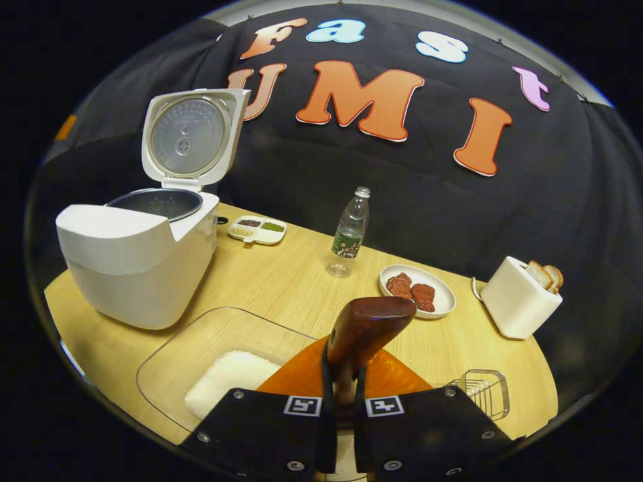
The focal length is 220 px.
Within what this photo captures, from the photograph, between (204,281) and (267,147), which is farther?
(267,147)

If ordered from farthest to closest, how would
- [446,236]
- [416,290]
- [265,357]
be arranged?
1. [446,236]
2. [416,290]
3. [265,357]

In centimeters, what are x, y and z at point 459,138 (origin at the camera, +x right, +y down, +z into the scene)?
(39.0, -34.5, 45.9)

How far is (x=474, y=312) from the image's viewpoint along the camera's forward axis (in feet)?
1.275

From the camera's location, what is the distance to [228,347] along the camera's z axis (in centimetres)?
23.9

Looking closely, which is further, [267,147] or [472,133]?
[267,147]

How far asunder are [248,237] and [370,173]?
400 mm

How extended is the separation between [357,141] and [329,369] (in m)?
0.625

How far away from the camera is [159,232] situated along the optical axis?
0.178 meters

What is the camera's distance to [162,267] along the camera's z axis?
19.5 centimetres

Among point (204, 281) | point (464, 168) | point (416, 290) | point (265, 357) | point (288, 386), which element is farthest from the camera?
point (464, 168)

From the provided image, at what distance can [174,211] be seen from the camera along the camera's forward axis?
35.0 cm

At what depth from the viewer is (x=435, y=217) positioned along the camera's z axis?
0.578 m

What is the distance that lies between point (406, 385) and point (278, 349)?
228mm

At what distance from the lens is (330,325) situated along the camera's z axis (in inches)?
12.79

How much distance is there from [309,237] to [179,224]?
1.411ft

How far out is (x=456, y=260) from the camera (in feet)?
1.990

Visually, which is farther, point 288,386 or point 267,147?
point 267,147

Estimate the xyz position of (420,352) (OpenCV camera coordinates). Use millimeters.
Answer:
(157, 208, 278)

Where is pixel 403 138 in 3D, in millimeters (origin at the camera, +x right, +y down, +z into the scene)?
(227, -335, 514)

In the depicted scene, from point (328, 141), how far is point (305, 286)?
474 mm

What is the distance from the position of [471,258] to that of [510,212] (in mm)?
229

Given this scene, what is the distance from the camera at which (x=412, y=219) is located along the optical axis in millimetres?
606
